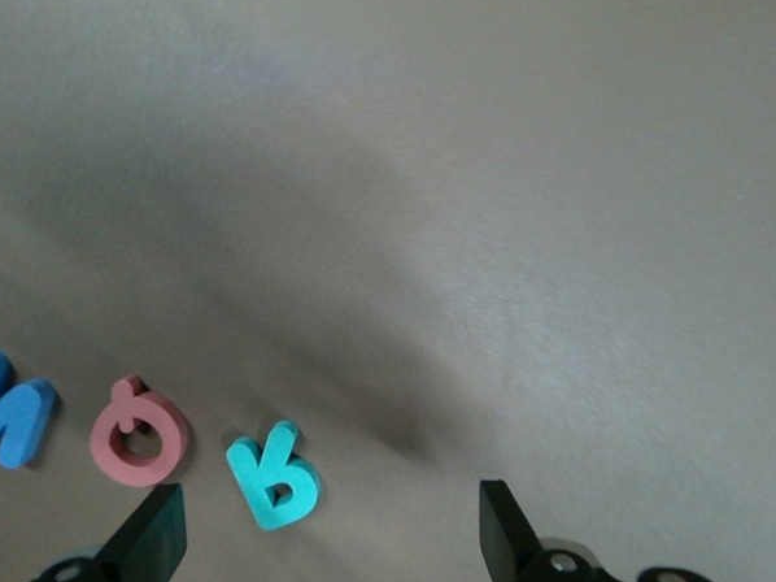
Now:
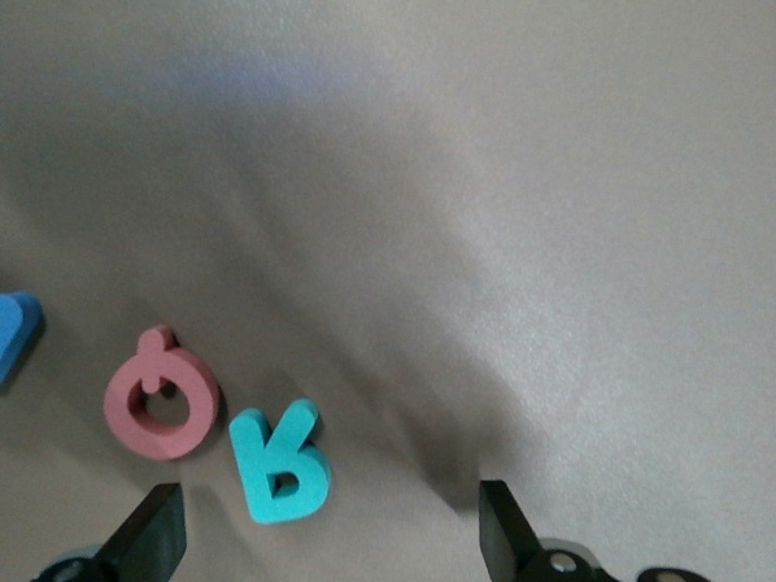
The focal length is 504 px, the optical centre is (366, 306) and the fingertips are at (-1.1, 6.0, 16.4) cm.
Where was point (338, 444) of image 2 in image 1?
[318, 451]
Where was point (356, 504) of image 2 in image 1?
[345, 499]
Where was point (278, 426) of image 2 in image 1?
[266, 447]
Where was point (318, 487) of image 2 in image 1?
[309, 491]
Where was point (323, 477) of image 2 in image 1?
[312, 481]
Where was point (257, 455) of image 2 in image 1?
[253, 473]
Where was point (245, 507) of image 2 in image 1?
[254, 519]
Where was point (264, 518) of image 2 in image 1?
[269, 525]
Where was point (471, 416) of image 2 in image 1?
[425, 406]
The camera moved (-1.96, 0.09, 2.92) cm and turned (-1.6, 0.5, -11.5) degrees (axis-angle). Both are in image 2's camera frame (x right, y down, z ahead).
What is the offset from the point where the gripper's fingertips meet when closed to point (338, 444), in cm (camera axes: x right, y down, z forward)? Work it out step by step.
Match in image 1: (318, 451)
Lens distortion: small
Without the rotation = (318, 451) rotated by (1.6, -0.5, 11.5) degrees = (288, 423)
Disparity in x = 288 - 338 = -50 px
Pixels from centre = 288 - 366 = -78 px
Depth = (focal length × move right - pixels from centre × move ahead) / disparity = (504 × (-1.96) - (-78) × 2.92) / (-50) = (-987.84 - (-227.76)) / (-50) = -760.08 / (-50) = 15.2 cm
Right of the camera = (x - centre x) × depth / focal length = (338 - 366) × 15.2 / 504 = -0.8 cm
Down from the camera = (y - centre y) × depth / focal length = (444 - 306) × 15.2 / 504 = 4.2 cm
From the fingertips = (right, down, depth) - fingertips = (-0.8, 4.2, 15.2) - (-1.1, 6.0, 16.4) = (0.3, -1.8, -1.2) cm
Would closing now pinch that exact spot? no
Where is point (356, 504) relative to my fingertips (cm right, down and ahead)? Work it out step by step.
Match in image 1: (345, 499)
Lens distortion: small
Without the rotation = (345, 499) rotated by (1.6, -0.5, 11.5) degrees = (305, 475)
Disparity in x = 305 - 356 = -51 px
Pixels from centre = 305 - 366 = -61 px
Depth = (focal length × move right - pixels from centre × move ahead) / disparity = (504 × (-1.96) - (-61) × 2.92) / (-51) = (-987.84 - (-178.12)) / (-51) = -809.72 / (-51) = 15.9 cm
Right of the camera = (x - centre x) × depth / focal length = (356 - 366) × 15.9 / 504 = -0.3 cm
Down from the camera = (y - centre y) × depth / focal length = (504 - 306) × 15.9 / 504 = 6.2 cm
From the fingertips = (right, down, depth) - fingertips = (-0.3, 6.2, 15.9) - (-1.1, 6.0, 16.4) = (0.8, 0.2, -0.5) cm
Would closing now pinch that exact spot? yes
